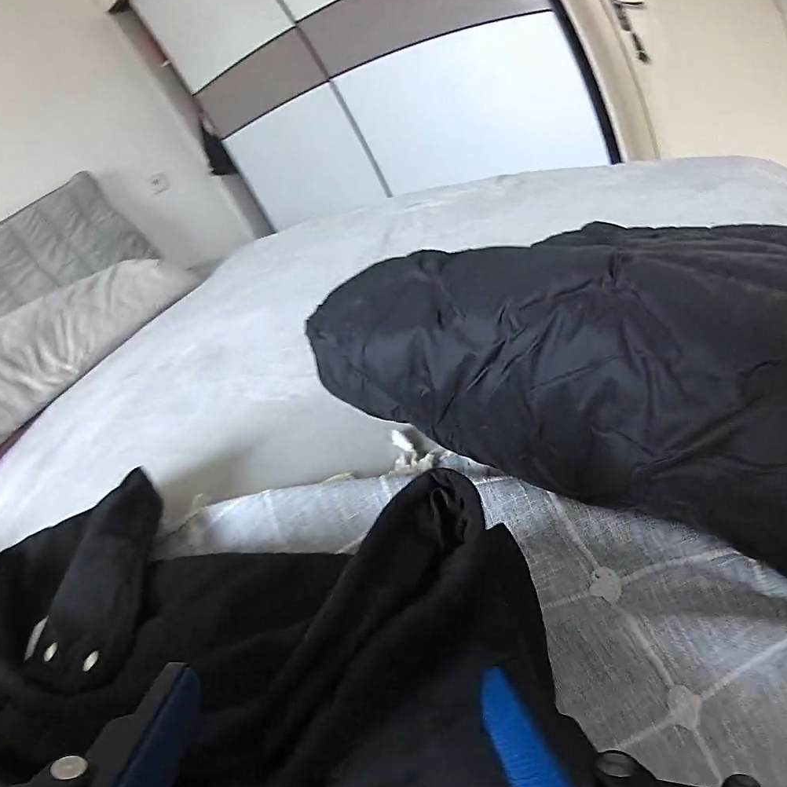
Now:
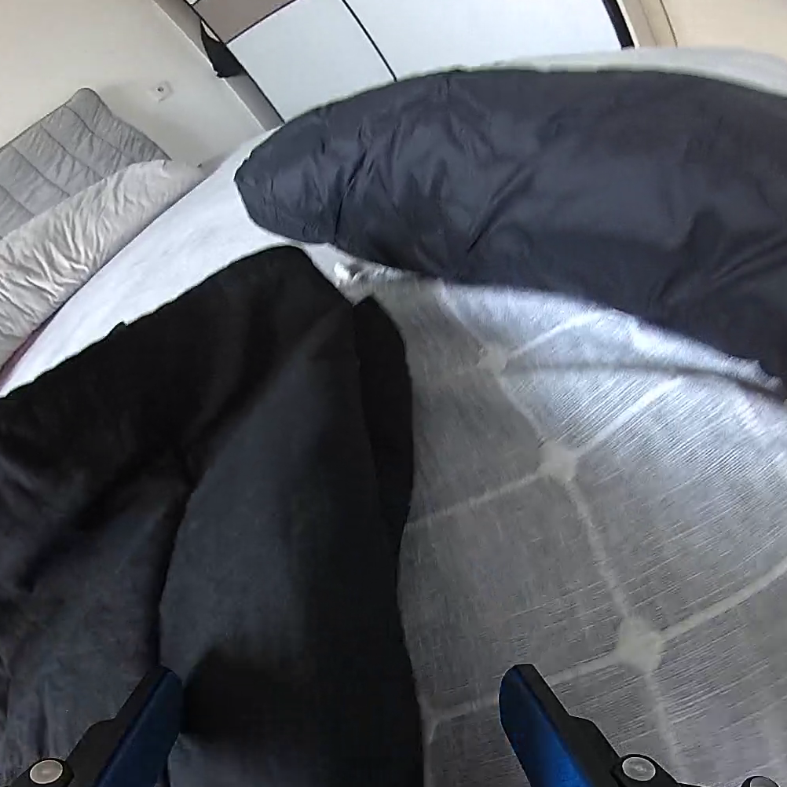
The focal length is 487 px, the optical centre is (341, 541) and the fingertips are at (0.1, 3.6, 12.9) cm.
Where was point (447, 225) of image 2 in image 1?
[599, 450]
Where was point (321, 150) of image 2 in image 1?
[438, 322]
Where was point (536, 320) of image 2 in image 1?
[659, 552]
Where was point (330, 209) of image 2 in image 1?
[441, 397]
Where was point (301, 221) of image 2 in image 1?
[395, 401]
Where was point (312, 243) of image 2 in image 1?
[394, 422]
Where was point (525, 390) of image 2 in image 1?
[649, 630]
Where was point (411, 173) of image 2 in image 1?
[564, 383]
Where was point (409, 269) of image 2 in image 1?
[517, 476]
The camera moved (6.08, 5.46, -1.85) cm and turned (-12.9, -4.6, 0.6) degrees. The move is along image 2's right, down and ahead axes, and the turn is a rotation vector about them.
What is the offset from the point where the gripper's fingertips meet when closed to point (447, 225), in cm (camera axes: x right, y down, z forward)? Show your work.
Same point in image 1: (599, 450)
Lens distortion: large, but it mostly cancels out here
Corrected for the turn = (599, 450) rotated by (12.9, 4.6, -0.6) degrees = (672, 318)
Disparity in x = 672 - 447 = 225 px
Pixels from centre = 672 - 341 = 331 px
Depth = (focal length · move right - pixels from centre · move ahead) / disparity = (487 · 6.08 - 331 · (-1.85)) / 225 = (2960.96 - (-612.35)) / 225 = 3573.31 / 225 = 15.9 cm
Right of the camera ≈ 4.2 cm
Down from the camera ≈ -12.5 cm
From the fingertips = (right, down, depth) - fingertips = (4.2, -12.5, 15.9) - (0.1, 3.6, 12.9) = (4.1, -16.1, 3.0) cm
If I closed now, would that point be between the fingertips? no
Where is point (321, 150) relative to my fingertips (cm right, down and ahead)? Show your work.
Same point in image 1: (438, 322)
Lens distortion: too large to triangulate
Depth by eye ≈ 17.1 cm
Right of the camera ≈ -0.9 cm
Down from the camera ≈ -18.1 cm
From the fingertips = (right, down, depth) - fingertips = (-0.9, -18.1, 17.1) - (0.1, 3.6, 12.9) = (-1.0, -21.7, 4.2) cm
If I closed now, would that point be between the fingertips? no
